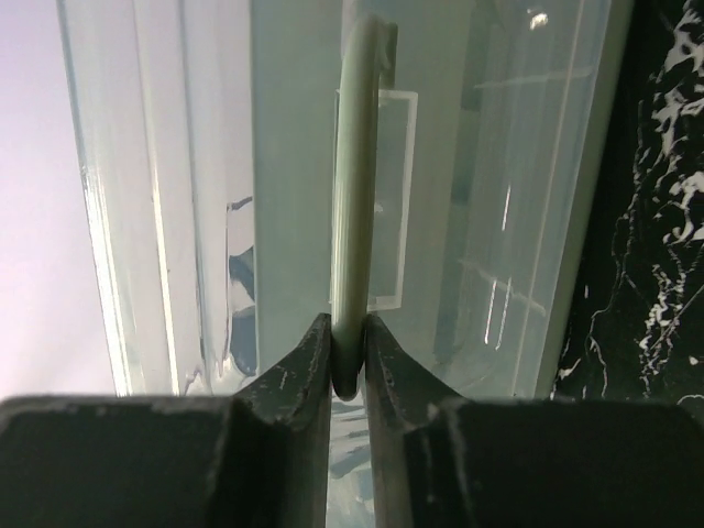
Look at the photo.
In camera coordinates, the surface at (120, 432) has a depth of 3 cm.
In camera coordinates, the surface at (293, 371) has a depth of 9 cm.
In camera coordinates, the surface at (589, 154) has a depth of 32 cm.
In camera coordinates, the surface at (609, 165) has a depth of 32 cm.
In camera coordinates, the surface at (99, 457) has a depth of 3 cm.
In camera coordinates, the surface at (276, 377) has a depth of 9 cm.
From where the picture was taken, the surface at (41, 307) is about 81 cm away.
